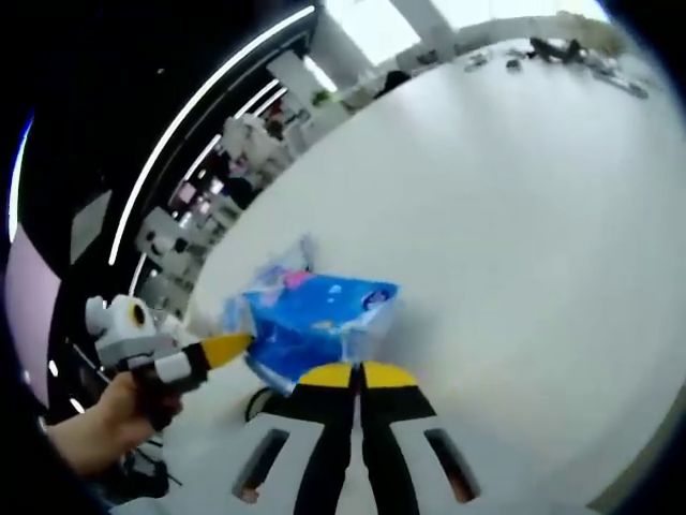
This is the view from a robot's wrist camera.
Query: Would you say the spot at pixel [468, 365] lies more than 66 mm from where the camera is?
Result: Yes
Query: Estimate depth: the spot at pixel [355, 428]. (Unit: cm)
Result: 13.7
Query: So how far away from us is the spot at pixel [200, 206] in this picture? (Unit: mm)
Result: 2980
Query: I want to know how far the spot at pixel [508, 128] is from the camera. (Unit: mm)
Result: 219
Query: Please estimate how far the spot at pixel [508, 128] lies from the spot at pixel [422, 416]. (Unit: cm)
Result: 34.2
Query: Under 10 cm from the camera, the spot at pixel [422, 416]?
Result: Yes
